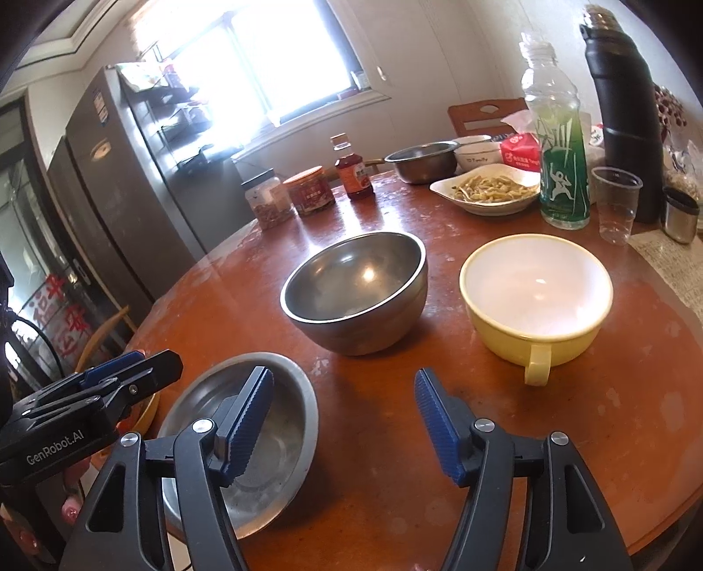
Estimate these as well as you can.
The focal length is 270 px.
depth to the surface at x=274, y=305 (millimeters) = 338
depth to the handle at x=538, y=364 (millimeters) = 113
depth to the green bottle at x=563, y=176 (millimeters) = 199
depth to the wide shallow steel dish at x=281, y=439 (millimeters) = 178
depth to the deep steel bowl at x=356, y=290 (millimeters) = 240
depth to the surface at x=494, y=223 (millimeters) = 298
